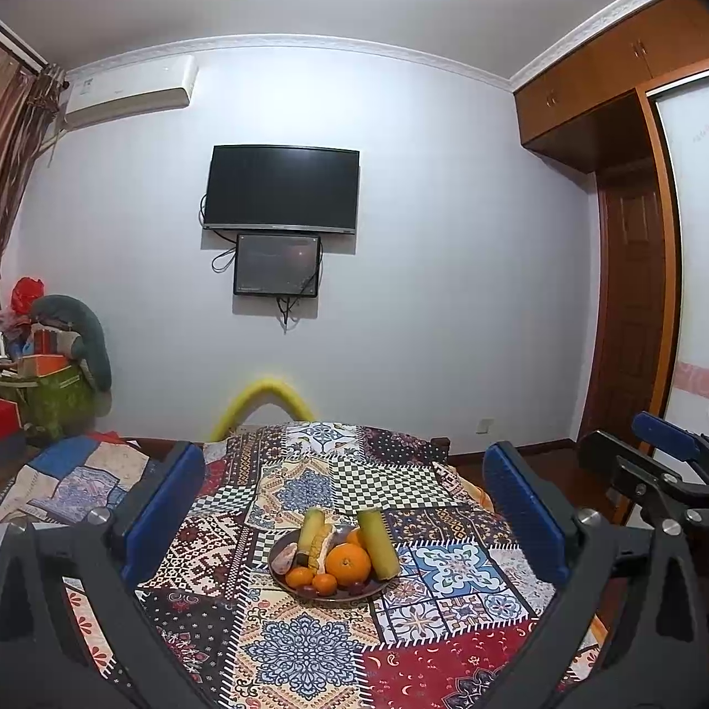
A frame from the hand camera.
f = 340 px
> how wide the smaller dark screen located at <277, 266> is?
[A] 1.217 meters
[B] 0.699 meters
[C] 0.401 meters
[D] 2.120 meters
[C] 0.401 meters
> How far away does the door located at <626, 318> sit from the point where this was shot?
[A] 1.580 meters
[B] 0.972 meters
[A] 1.580 meters
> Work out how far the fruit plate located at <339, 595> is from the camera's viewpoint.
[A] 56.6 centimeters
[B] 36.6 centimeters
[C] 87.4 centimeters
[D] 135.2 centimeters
[B] 36.6 centimeters
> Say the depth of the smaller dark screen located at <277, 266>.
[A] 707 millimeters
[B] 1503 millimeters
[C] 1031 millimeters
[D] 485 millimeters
[B] 1503 millimeters
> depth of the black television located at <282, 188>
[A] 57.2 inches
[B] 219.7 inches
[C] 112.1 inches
[A] 57.2 inches
